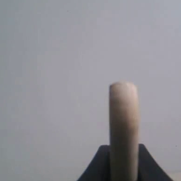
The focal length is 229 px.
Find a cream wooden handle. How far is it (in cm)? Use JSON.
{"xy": [124, 116], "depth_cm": 8.1}
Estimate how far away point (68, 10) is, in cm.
46.2
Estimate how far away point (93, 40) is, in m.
0.487
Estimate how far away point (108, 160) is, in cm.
9.8
